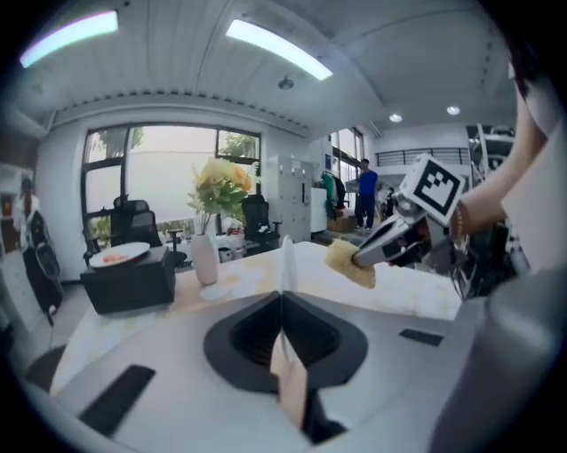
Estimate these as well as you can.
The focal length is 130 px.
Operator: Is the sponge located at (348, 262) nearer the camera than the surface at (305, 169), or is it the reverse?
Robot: sponge located at (348, 262)
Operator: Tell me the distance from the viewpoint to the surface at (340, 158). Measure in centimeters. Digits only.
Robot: 363.3
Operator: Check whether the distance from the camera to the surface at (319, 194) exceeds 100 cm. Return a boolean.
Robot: true
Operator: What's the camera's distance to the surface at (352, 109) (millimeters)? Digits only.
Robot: 1980
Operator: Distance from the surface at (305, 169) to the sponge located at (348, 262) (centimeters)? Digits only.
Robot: 265.3
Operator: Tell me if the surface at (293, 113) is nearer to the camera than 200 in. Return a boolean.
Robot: true
